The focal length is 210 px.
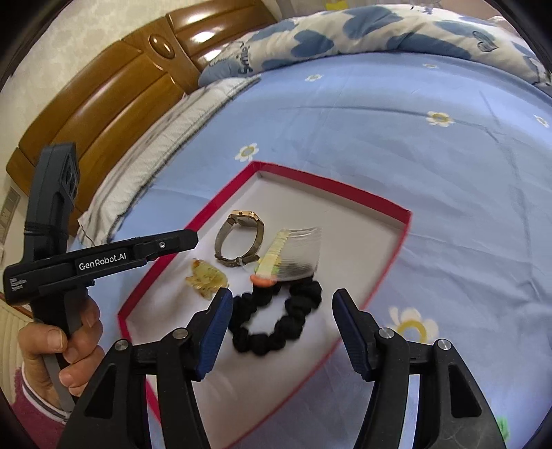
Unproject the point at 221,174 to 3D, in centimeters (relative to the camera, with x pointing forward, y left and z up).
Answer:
(33.1, 9.8, 10.4)

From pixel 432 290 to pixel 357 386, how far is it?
9.3cm

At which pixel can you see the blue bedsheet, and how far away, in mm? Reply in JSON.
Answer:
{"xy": [397, 145], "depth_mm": 221}

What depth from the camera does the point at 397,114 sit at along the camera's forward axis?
0.25 metres

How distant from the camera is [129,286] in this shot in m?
0.27

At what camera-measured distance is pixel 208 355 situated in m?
0.07

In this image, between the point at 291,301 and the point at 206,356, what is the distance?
9.2 centimetres

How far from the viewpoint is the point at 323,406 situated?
0.387 feet

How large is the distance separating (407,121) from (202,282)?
340mm

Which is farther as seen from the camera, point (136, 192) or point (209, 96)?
point (209, 96)

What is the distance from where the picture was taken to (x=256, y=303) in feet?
0.55

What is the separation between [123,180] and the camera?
0.43m

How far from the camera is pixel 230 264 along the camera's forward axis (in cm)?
21.7

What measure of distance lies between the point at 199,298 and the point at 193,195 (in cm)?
19.1

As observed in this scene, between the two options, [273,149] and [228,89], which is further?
[228,89]

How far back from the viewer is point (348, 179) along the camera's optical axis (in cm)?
22.4

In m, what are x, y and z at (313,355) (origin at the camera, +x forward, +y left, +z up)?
(0.143, -0.025, -0.090)

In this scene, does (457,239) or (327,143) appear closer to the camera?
(457,239)
